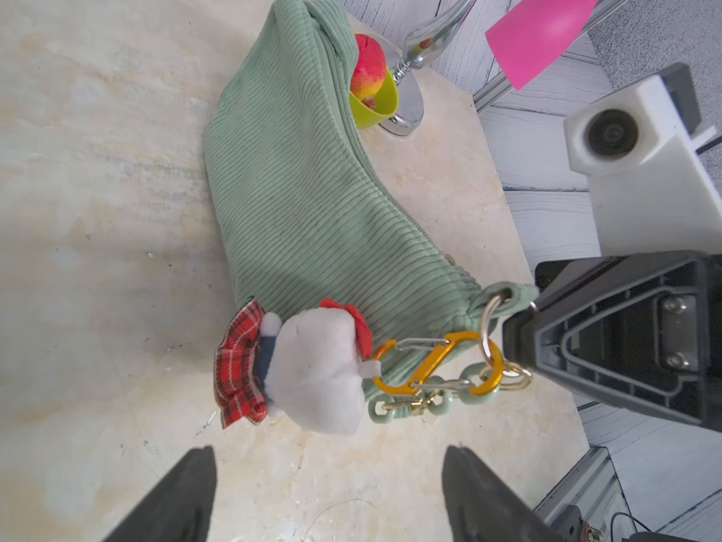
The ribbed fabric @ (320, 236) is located 110 millimetres from the end effector's fingertips.
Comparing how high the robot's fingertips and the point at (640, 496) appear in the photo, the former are higher.
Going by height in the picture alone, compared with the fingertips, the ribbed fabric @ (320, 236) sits higher.
